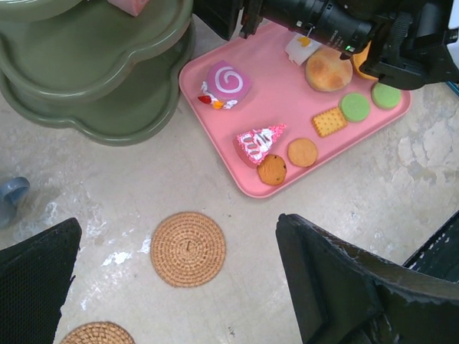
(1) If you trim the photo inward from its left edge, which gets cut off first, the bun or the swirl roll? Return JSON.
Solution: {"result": "the swirl roll"}
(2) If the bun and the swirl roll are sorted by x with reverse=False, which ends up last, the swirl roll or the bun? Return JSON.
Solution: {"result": "the bun"}
